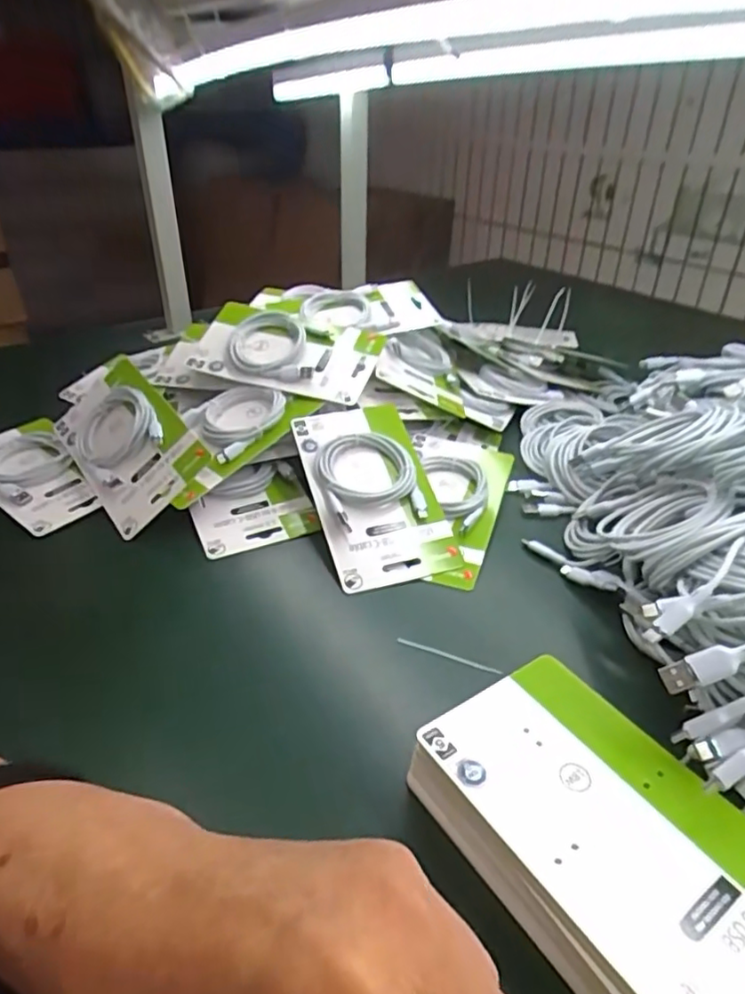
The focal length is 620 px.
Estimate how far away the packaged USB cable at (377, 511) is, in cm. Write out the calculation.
Opposite edges: (346, 410), (403, 584)
True size ≈ 15.5 cm
Size in the image = √((403 - 346)² + (584 - 410)²) = 183 px
Depth = focal length × true size / size in the image = 620 × 15.5 / 183 = 52.5 cm
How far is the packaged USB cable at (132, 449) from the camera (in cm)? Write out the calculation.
Opposite edges: (80, 396), (173, 503)
True size ≈ 12.9 cm
Size in the image = √((173 - 80)² + (503 - 396)²) = 142 px
Depth = focal length × true size / size in the image = 620 × 12.9 / 142 = 56.3 cm
